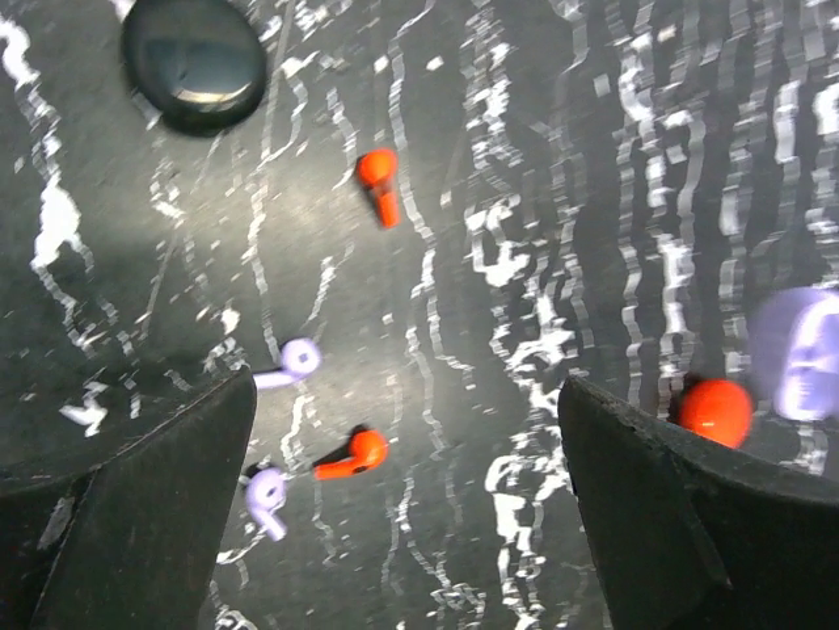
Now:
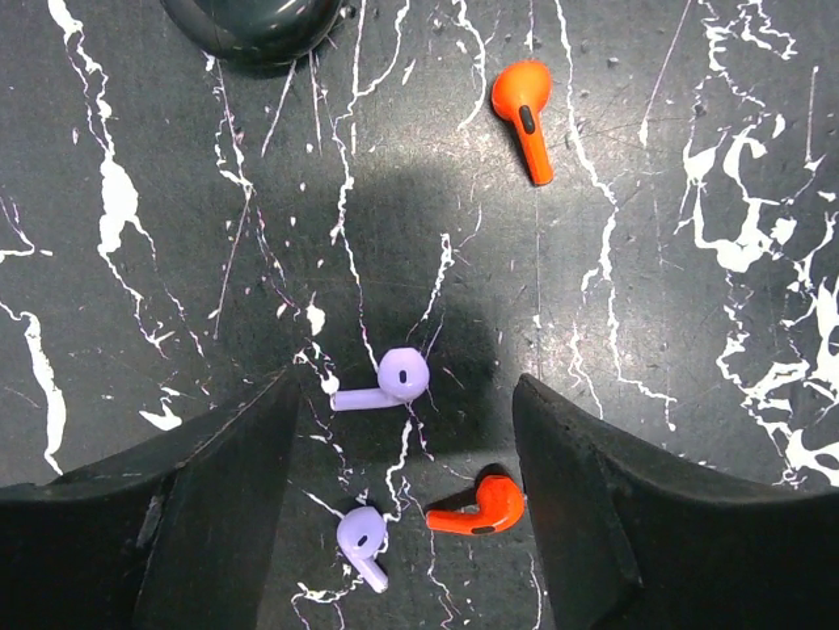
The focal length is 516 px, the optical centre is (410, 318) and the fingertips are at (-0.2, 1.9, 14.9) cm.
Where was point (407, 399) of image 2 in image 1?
[302, 378]
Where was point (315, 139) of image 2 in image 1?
[233, 187]
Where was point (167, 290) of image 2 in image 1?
[101, 297]
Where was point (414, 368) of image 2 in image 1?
[310, 354]
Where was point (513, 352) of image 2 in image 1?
[373, 340]
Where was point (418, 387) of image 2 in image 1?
[312, 368]
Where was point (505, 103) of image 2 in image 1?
[368, 175]
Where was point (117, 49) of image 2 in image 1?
[69, 101]
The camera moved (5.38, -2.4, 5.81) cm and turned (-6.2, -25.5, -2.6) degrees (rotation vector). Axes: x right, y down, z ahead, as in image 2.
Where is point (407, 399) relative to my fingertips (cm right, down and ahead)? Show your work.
Match in image 1: (302, 378)
Lens distortion: small
Corrected for the turn = (302, 378) rotated by (6.2, 25.5, 2.6) degrees = (534, 322)
Shift in x = 534 - 407 = 127 px
Pixels from centre = 534 - 410 = 124 px
Depth = (focal length * move right - pixels from centre * move ahead) / shift = (516 * 5.38 - 124 * 5.81) / 127 = (2776.08 - 720.44) / 127 = 2055.64 / 127 = 16.2 cm
Right of the camera = (x - centre x) * depth / focal length = (407 - 410) * 16.2 / 516 = -0.1 cm
Down from the camera = (y - centre y) * depth / focal length = (399 - 318) * 16.2 / 516 = 2.5 cm
Offset = (right, down, depth) - fingertips = (-0.1, 2.5, 16.2) - (-0.2, 1.9, 14.9) = (0.1, 0.6, 1.3) cm
Is that point where the fingertips would close? maybe
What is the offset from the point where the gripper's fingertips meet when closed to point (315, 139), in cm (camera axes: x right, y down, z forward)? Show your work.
Match in image 1: (233, 187)
Lens distortion: small
Corrected for the turn = (233, 187) rotated by (6.2, 25.5, 2.6) degrees = (475, 130)
Shift in x = 475 - 315 = 160 px
Pixels from centre = 475 - 410 = 65 px
Depth = (focal length * move right - pixels from centre * move ahead) / shift = (516 * 5.38 - 65 * 5.81) / 160 = (2776.08 - 377.65) / 160 = 2398.43 / 160 = 15.0 cm
Right of the camera = (x - centre x) * depth / focal length = (315 - 410) * 15.0 / 516 = -2.8 cm
Down from the camera = (y - centre y) * depth / focal length = (139 - 318) * 15.0 / 516 = -5.2 cm
Offset = (right, down, depth) - fingertips = (-2.8, -5.2, 15.0) - (-0.2, 1.9, 14.9) = (-2.6, -7.1, 0.1) cm
Is that point where the fingertips would close? no
